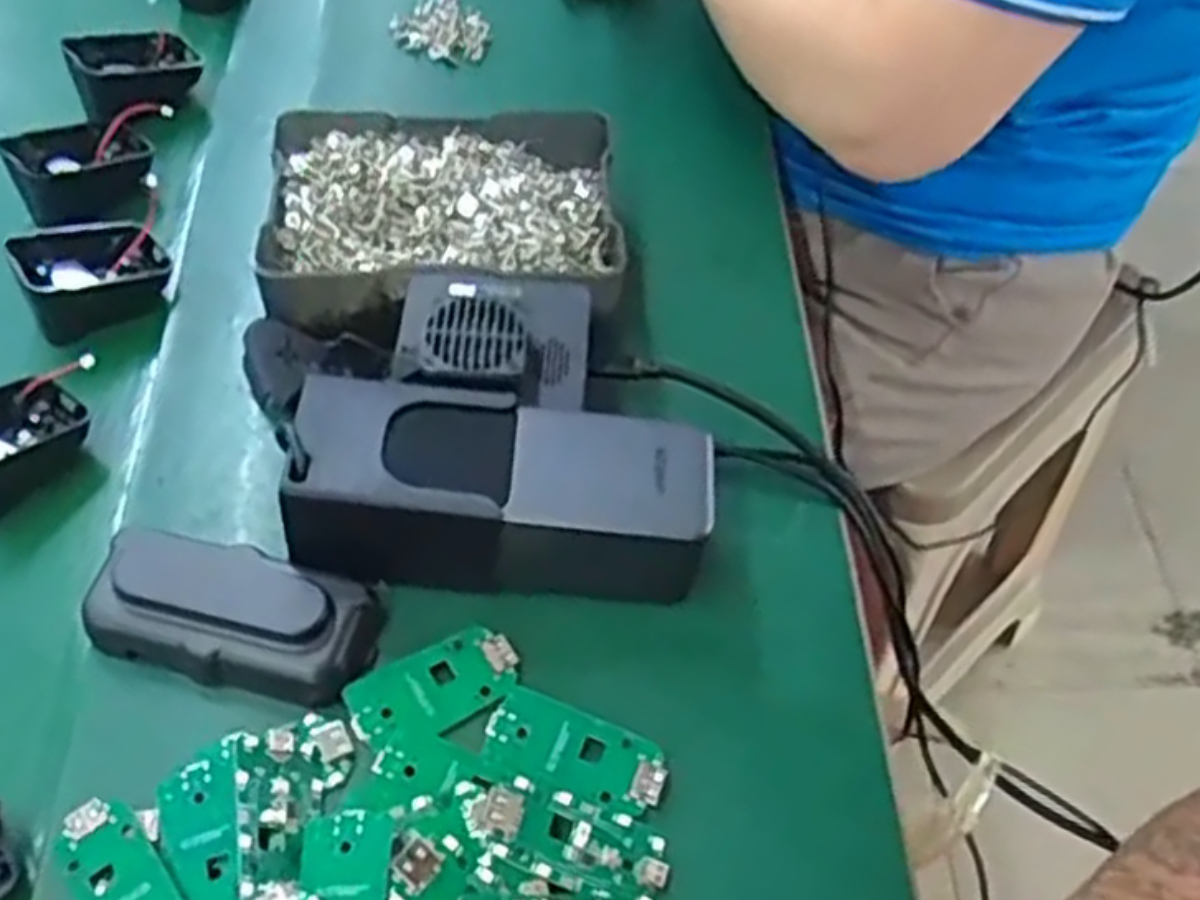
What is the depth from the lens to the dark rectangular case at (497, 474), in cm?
41.4
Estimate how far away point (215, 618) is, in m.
0.400
